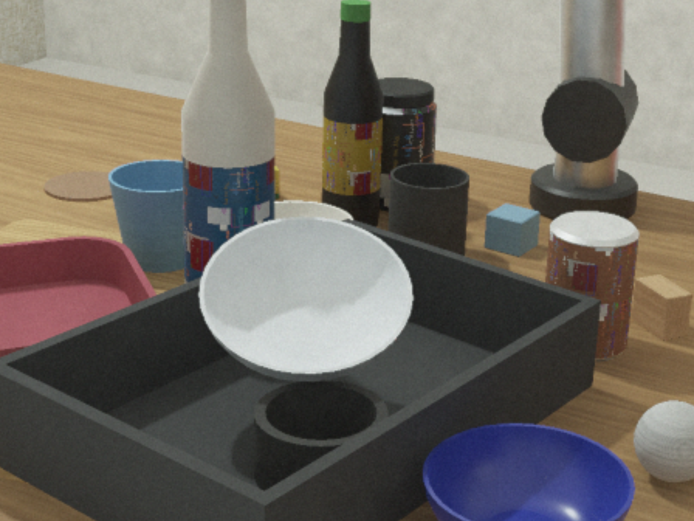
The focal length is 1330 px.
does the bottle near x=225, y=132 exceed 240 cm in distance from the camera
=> Nope
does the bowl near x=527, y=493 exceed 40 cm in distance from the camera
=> Yep
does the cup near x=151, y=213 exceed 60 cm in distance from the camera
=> Yep
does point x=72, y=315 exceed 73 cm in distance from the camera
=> Yep
